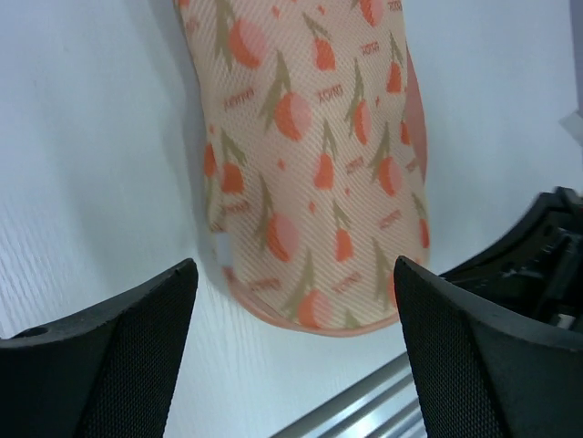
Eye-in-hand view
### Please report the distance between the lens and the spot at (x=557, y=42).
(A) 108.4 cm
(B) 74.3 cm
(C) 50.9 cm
(C)

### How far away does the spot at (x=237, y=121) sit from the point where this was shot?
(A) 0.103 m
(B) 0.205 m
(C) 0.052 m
(B)

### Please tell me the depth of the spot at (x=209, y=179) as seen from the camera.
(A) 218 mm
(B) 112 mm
(A)

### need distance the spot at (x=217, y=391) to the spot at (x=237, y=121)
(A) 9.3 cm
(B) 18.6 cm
(B)

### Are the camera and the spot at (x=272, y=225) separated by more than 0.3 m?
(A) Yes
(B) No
(B)

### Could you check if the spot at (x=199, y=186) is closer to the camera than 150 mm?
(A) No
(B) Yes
(A)

